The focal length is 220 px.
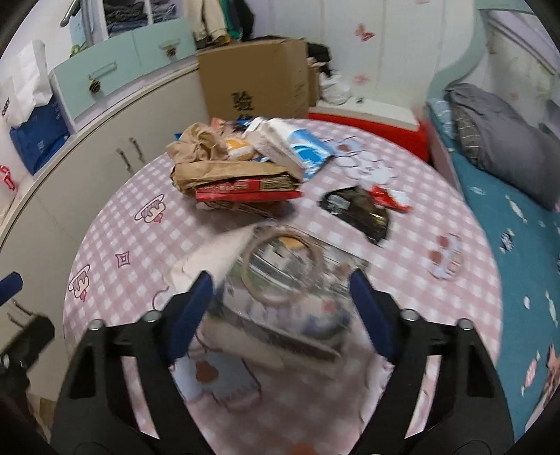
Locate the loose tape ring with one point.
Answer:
[284,263]

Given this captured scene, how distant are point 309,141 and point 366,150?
0.10m

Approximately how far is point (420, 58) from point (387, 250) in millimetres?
1482

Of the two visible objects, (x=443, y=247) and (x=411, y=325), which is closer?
(x=411, y=325)

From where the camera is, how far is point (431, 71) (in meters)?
0.91

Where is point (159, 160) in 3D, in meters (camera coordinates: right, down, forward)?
(-0.221, -0.100, 0.336)

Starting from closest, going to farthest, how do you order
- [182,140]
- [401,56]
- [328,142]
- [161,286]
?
[161,286]
[182,140]
[328,142]
[401,56]

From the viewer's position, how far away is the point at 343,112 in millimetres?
1142

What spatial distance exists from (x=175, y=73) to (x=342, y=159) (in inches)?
36.78

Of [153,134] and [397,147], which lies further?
[153,134]

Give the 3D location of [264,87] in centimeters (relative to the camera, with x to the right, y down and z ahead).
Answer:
(-7.5, -54.9, 80.9)

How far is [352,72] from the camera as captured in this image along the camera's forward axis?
3.844 ft

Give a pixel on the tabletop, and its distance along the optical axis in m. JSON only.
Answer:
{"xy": [438, 217], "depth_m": 0.211}

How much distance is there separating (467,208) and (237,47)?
935 mm

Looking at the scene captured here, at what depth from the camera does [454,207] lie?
0.22m

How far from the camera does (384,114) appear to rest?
1.09m

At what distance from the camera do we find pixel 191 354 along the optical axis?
141 millimetres

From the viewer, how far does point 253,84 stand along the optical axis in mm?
807

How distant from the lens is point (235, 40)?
0.89 m
